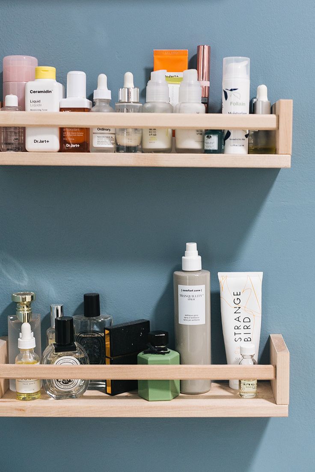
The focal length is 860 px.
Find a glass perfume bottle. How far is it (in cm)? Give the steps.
Pixel: (93, 334)
Edge pixels: (89, 294), (97, 389)
Apparent span = √((97 − 89)² + (389 − 294)²) = 95 px
Real span ≈ 13.1 cm
Depth = focal length × real span / apparent span = 860 × 13.1 / 95 = 118.6 cm
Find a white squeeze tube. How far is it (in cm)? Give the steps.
Pixel: (240, 312)
Edge pixels: (236, 389), (242, 272)
Apparent span = √((242 − 236)² + (389 − 272)²) = 117 px
Real span ≈ 16.0 cm
Depth = focal length × real span / apparent span = 860 × 16.0 / 117 = 117.6 cm
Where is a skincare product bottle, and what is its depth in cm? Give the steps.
Pixel: (192, 317)
Edge pixels: (190, 243), (195, 392)
Apparent span = √((195 − 190)² + (392 − 243)²) = 149 px
Real span ≈ 20.0 cm
Depth = focal length × real span / apparent span = 860 × 20.0 / 149 = 115.4 cm
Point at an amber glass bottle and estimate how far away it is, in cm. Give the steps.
Pixel: (75, 105)
Edge pixels: (74, 151), (76, 70)
Apparent span = √((76 − 74)² + (151 − 70)²) = 81 px
Real span ≈ 10.6 cm
Depth = focal length × real span / apparent span = 860 × 10.6 / 81 = 112.5 cm
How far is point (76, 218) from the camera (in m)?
1.22
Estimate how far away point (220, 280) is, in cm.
118.8
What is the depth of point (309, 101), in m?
1.20
